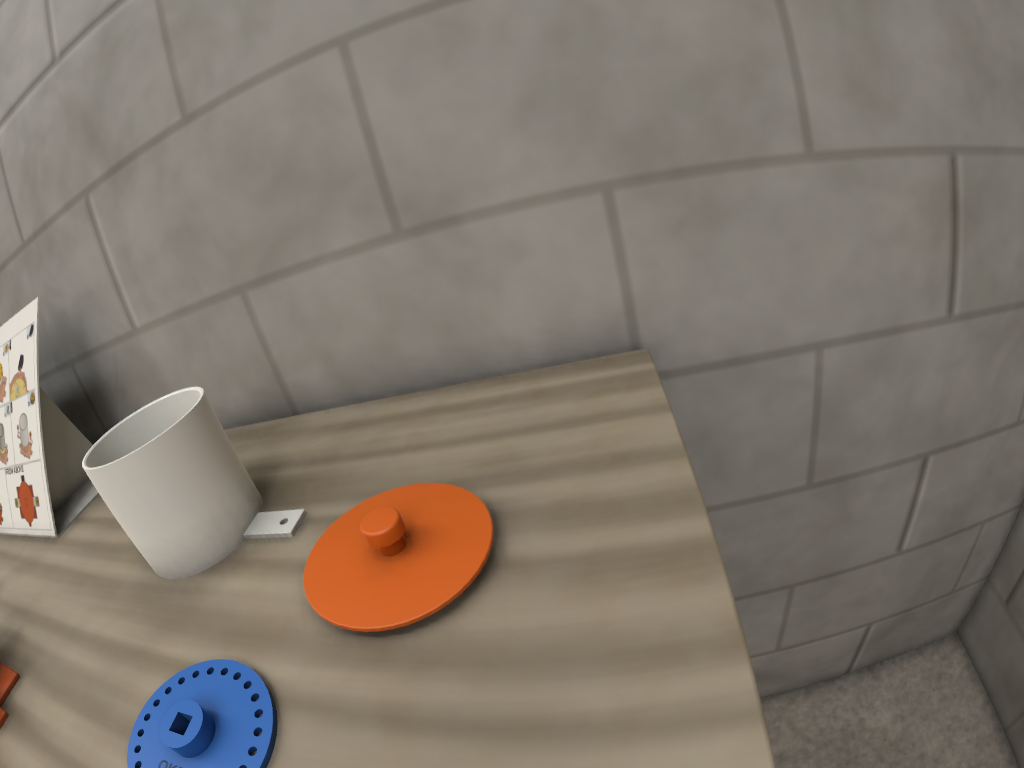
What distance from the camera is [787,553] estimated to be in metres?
0.608

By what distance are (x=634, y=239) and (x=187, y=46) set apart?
20.16 inches

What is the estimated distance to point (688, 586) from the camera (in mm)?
225

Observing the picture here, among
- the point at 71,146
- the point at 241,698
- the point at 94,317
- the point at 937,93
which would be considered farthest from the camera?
the point at 94,317

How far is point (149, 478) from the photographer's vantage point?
286 millimetres

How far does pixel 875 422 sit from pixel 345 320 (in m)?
0.629

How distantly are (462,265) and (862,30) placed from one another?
0.469 m

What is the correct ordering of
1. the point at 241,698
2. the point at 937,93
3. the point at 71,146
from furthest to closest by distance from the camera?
the point at 71,146 → the point at 937,93 → the point at 241,698

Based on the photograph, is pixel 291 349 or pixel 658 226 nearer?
pixel 658 226

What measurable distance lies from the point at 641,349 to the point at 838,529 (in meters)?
0.424

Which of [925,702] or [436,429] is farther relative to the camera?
[925,702]

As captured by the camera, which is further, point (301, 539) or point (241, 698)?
point (301, 539)

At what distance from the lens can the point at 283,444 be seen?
486 millimetres

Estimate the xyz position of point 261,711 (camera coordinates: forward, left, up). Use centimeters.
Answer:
(20.2, 13.2, -17.2)

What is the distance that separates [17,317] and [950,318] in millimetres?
1193

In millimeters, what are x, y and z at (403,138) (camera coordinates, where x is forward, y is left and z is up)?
(412, 99, 223)

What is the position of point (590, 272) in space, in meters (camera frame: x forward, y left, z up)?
(0.458, -0.073, 0.104)

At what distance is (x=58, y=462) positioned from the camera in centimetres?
49.4

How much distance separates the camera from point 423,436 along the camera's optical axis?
430mm

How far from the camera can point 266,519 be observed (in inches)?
14.15

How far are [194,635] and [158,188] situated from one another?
0.471 m

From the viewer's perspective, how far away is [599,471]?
0.327m

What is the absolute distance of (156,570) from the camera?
319 millimetres
